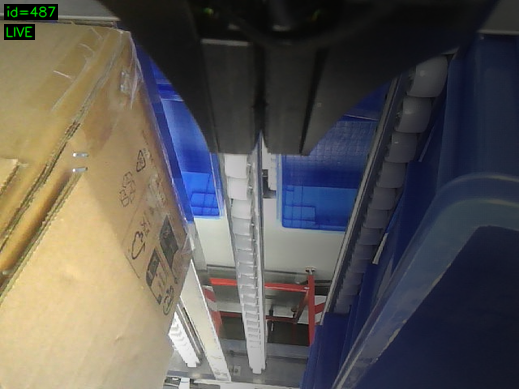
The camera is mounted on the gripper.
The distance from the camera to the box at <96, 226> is 0.254 m.
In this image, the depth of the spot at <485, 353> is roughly 0.575 m.
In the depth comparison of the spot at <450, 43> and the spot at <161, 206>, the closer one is the spot at <450, 43>.
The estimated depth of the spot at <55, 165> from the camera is 0.215 m.
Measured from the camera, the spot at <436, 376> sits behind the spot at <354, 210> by 0.092 m.
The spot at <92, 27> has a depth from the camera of 0.278 m.
